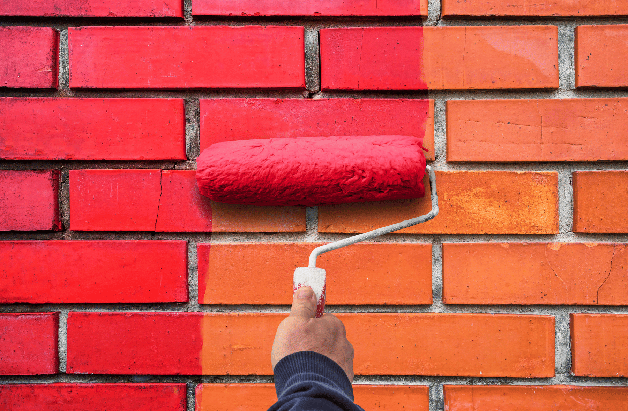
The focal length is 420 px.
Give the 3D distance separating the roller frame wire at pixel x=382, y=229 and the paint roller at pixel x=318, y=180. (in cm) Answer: 9.0
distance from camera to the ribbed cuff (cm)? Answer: 38.1
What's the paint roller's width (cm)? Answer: 26.4
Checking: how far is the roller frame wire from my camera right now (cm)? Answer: 47.1
